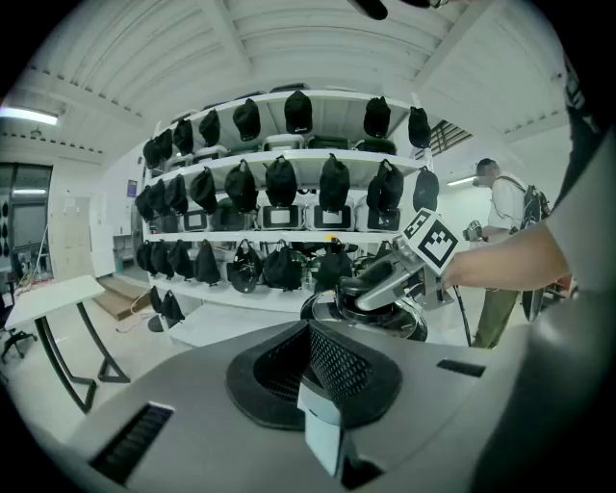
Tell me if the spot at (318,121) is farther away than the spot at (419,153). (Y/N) Y
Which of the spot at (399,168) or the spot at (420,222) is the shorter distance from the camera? the spot at (420,222)
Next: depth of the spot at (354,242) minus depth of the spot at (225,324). -476 millimeters
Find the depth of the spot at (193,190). 627 millimeters
